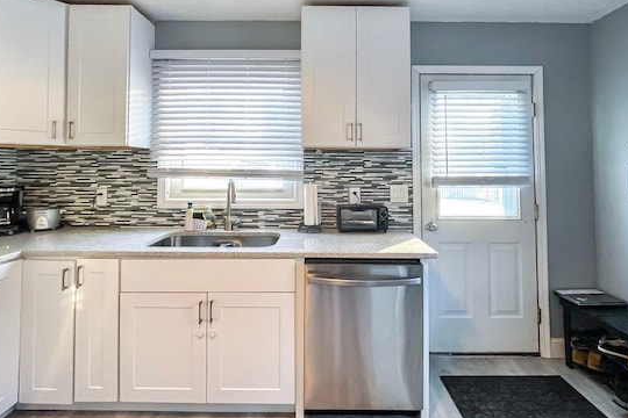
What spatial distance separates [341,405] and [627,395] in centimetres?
147

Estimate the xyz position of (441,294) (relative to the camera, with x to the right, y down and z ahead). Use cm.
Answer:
(84, 57, 275)

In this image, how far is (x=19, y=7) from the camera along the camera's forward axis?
2.10m

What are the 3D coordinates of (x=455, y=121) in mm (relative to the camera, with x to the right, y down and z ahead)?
(930, -581, 2723)

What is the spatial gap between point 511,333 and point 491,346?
6.1 inches

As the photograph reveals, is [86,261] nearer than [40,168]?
Yes

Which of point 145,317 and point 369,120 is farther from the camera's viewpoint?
point 369,120

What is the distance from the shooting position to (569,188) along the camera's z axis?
275cm

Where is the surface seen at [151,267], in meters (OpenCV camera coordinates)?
(-0.78, 0.28, 1.94)

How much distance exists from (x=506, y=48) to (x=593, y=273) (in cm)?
160

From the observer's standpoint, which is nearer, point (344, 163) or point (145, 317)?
point (145, 317)

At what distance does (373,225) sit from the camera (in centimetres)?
251

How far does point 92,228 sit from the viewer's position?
2.61 meters

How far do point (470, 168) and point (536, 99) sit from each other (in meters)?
0.64

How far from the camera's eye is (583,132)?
2.75 m

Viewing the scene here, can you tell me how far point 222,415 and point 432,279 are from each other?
1.53 m

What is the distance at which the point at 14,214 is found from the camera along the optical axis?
2.38 metres

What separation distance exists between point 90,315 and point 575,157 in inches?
119

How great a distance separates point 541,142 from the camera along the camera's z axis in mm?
2733

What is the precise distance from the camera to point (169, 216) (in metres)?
2.67

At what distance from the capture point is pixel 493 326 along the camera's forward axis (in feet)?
9.04
